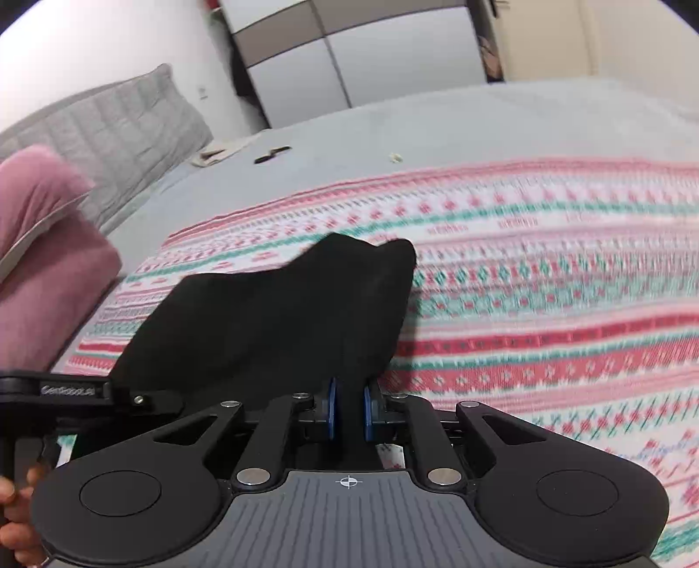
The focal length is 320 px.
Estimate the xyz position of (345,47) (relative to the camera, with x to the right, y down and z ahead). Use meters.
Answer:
(-0.042, -1.449, 1.450)

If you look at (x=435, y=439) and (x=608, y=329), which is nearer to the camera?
(x=435, y=439)

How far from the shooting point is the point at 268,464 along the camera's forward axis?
0.200 ft

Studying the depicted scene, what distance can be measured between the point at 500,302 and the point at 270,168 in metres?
0.685

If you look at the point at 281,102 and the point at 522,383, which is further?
the point at 281,102

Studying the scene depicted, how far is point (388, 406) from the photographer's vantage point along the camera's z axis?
0.102m

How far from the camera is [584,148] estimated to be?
374 millimetres

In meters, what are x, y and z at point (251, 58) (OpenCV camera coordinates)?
(-0.647, -1.576, 1.610)

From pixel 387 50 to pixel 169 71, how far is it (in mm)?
1168

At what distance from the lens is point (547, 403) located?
15.8cm

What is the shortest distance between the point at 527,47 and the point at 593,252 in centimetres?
209.3

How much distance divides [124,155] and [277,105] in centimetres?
112.6

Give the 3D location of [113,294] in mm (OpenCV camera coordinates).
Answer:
(-463, -21, 517)

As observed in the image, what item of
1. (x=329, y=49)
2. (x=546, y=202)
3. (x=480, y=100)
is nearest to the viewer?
(x=546, y=202)

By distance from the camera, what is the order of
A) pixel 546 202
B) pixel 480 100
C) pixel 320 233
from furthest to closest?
pixel 480 100, pixel 320 233, pixel 546 202

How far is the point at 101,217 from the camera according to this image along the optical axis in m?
0.938

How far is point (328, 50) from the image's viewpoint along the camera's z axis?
1484 millimetres

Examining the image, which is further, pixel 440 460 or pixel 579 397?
pixel 579 397

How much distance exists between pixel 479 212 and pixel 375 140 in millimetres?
430

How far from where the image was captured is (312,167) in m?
0.622

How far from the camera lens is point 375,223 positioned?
36.1cm

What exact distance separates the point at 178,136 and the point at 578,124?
1607 mm

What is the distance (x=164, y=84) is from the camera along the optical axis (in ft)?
3.857
